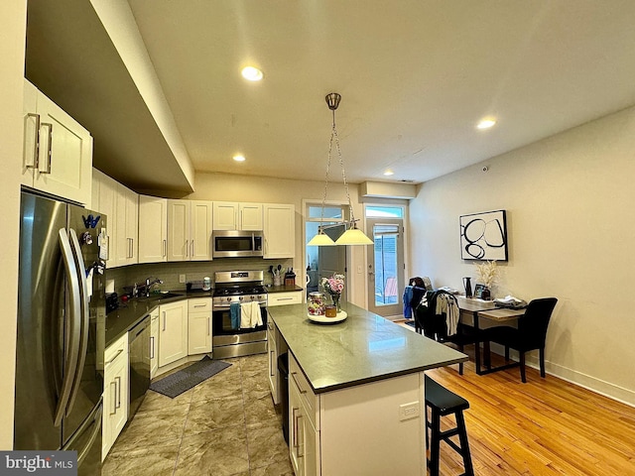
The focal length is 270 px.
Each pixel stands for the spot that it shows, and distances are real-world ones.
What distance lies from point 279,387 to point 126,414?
4.18 feet

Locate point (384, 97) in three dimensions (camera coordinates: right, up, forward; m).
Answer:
(0.58, 1.21, 2.32)

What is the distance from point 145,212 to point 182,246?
649 mm

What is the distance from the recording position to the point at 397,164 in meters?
4.16

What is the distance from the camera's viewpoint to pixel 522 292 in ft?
11.6

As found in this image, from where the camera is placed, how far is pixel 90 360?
4.46 feet

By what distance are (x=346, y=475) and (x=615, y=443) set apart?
7.47 feet

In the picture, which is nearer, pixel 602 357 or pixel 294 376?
pixel 294 376

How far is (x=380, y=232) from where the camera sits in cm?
558

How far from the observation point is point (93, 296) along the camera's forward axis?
1.40 m

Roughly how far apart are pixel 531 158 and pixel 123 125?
4.39 meters

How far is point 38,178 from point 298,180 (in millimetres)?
3953

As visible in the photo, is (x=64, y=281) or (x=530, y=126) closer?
(x=64, y=281)

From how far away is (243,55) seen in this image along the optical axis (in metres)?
1.79

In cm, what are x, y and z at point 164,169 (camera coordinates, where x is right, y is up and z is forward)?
(-173, 78, 304)

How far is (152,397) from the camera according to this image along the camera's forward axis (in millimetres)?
2793

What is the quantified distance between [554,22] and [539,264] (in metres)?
2.74

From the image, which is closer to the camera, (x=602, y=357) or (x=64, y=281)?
(x=64, y=281)

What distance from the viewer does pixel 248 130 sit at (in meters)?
2.90

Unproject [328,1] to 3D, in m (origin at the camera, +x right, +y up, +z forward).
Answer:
(0.06, 1.24, 1.41)

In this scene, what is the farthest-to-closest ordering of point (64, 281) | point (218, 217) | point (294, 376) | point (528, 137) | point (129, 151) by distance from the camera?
1. point (218, 217)
2. point (528, 137)
3. point (129, 151)
4. point (294, 376)
5. point (64, 281)

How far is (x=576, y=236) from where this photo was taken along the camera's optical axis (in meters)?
2.98

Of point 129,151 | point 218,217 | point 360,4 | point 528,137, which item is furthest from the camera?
point 218,217
